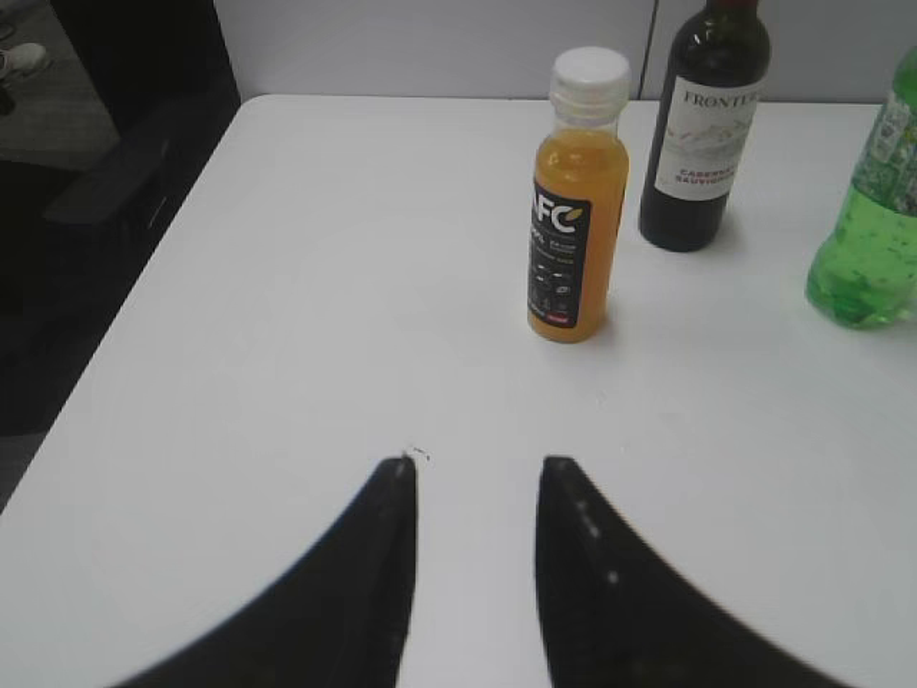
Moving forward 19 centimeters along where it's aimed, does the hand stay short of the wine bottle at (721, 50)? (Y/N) Y.
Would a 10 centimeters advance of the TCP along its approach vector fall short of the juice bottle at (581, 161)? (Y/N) Y.
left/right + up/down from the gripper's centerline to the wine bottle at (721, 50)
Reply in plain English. The end effector points straight at the wine bottle at (721, 50) after shifting 14.8 centimeters to the right and 7.7 centimeters up.
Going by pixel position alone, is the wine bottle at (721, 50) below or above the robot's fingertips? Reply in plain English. In the photo, the wine bottle at (721, 50) is above the robot's fingertips.
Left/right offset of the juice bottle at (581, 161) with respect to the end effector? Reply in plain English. To be in line with the juice bottle at (581, 161), the fingertips should slide 5.8 centimeters to the right.
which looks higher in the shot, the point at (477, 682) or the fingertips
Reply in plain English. The fingertips are higher in the shot.
